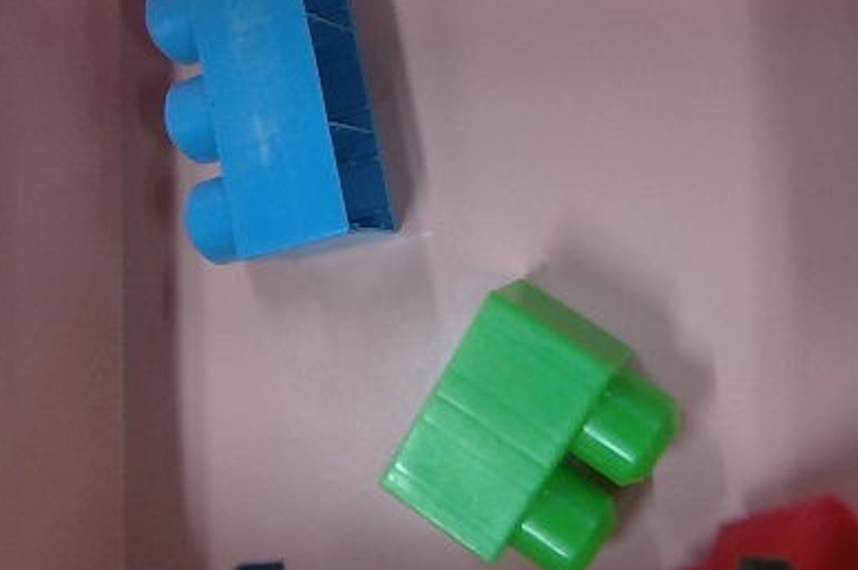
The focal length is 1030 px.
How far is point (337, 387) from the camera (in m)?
0.323
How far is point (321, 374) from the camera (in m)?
0.325
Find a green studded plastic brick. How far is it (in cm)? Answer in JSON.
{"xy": [538, 403], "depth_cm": 26.3}
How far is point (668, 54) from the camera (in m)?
0.282
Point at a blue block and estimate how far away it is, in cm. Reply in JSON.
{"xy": [277, 104], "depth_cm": 29.0}
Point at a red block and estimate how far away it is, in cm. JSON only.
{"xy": [841, 562], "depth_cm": 23.3}
